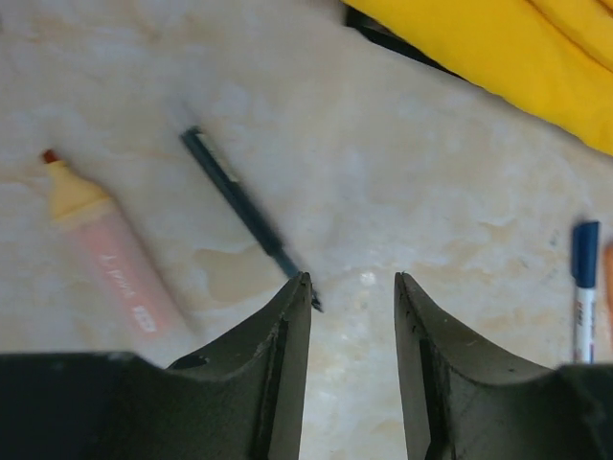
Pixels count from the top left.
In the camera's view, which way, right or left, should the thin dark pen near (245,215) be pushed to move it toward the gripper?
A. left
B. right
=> B. right
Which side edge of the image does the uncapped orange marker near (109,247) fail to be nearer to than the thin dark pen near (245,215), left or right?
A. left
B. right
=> B. right
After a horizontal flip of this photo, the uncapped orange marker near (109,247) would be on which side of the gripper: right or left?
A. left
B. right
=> B. right
